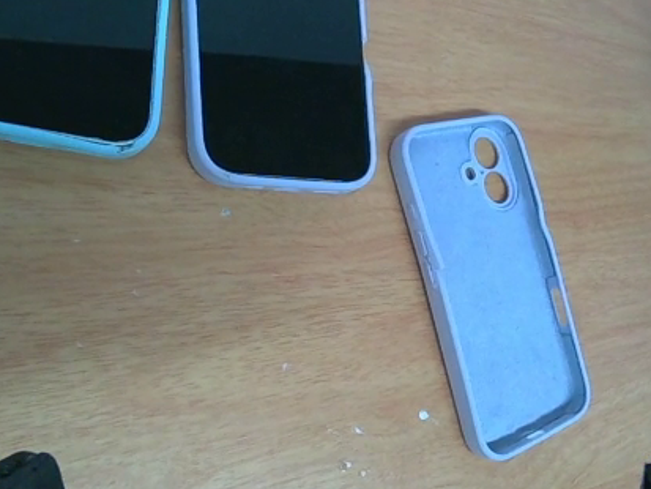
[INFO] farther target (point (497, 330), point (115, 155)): point (497, 330)
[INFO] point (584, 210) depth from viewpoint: 336 millimeters
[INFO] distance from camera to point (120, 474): 194 millimeters
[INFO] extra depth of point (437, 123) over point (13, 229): 86 millimeters
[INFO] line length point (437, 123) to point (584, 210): 115 millimeters
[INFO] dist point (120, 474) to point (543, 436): 183 millimeters
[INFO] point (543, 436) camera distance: 274 millimeters
